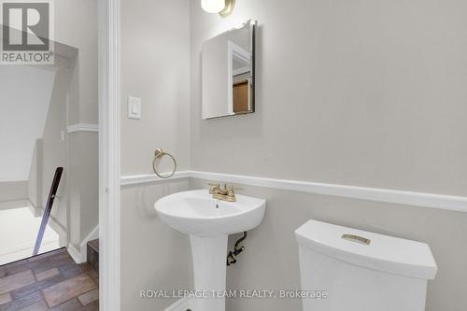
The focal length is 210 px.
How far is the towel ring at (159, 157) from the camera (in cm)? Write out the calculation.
Opposite edges: (162, 149), (162, 178)
True span ≈ 17.9 cm
Apparent span = 178 − 149 = 29 px
Depth = focal length × true span / apparent span = 210 × 17.9 / 29 = 129.6 cm
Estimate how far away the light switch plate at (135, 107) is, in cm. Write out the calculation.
Opposite edges: (134, 96), (134, 119)
True span ≈ 12.5 cm
Apparent span = 119 − 96 = 23 px
Depth = focal length × true span / apparent span = 210 × 12.5 / 23 = 114.1 cm
